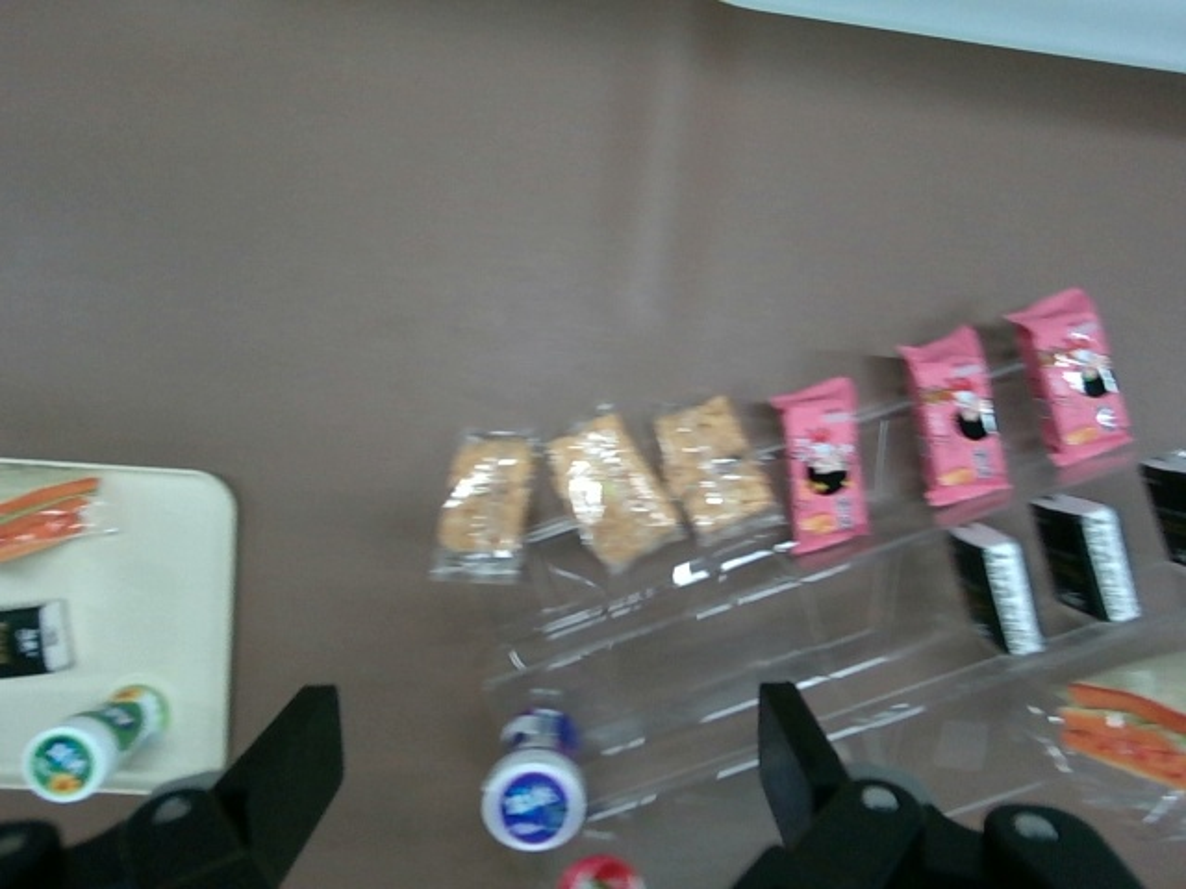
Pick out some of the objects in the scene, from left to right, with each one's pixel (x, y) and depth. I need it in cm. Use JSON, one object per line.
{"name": "white bottle green cap", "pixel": [67, 762], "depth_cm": 49.5}
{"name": "white tray", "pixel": [151, 601], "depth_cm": 57.4}
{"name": "white bottle green cap", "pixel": [534, 799], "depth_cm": 41.5}
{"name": "clear plastic display rack", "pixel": [658, 665], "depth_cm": 58.3}
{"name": "pink snack packet", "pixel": [825, 480], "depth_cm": 51.4}
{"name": "pink snack packet", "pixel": [949, 382], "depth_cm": 51.4}
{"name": "pink snack packet", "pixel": [1062, 338], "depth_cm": 51.7}

